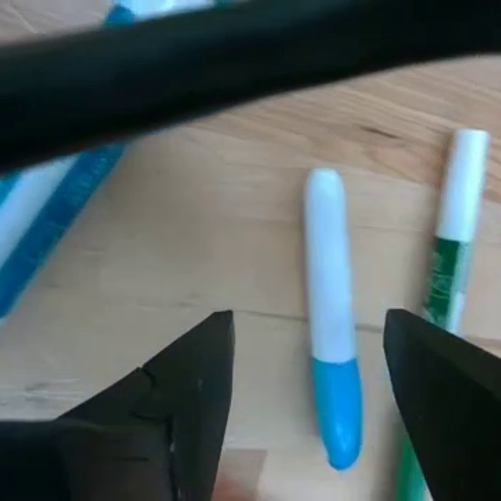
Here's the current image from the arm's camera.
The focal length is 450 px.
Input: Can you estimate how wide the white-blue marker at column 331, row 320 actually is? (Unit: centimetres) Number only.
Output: 1.2
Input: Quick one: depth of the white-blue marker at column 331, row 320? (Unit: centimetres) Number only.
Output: 12.1
